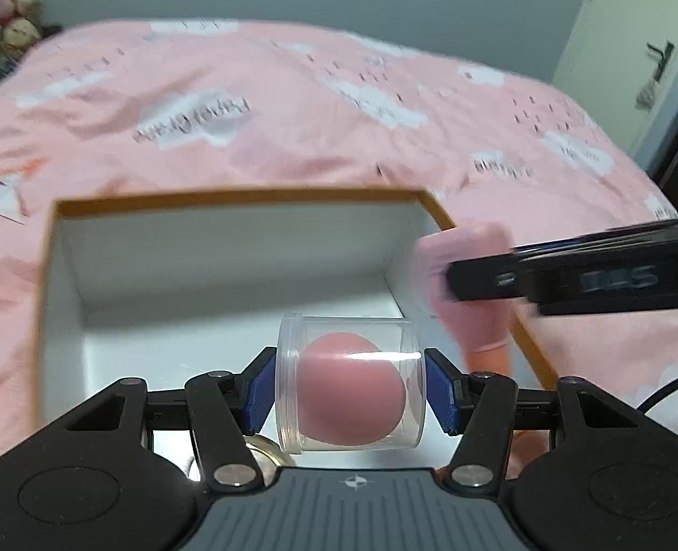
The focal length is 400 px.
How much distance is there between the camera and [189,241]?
0.282m

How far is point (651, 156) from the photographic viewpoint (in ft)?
5.434

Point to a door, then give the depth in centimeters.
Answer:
(646, 24), 143.2 centimeters

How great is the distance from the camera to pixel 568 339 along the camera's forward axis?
27.2 cm

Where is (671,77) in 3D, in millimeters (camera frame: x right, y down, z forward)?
(1735, -1022, 1384)

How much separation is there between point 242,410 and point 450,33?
92.66 inches

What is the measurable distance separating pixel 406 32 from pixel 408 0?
0.183 metres

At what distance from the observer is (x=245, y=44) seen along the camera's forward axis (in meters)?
0.609

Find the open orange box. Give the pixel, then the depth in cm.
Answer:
(50, 279), 19.5 cm

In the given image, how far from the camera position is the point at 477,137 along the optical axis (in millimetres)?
743

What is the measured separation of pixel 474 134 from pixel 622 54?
1.907m

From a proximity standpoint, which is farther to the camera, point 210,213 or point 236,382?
point 210,213

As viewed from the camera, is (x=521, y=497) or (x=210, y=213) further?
(x=210, y=213)

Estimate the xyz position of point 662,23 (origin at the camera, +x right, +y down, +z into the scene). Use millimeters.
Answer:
(1744, -1354, 1328)

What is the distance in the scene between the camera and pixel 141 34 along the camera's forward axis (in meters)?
0.796

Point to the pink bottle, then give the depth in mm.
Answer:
[477, 325], 176 mm

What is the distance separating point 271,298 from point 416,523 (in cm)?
31.0

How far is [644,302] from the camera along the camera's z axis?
0.285ft

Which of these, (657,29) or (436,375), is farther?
(657,29)

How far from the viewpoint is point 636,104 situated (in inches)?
64.90
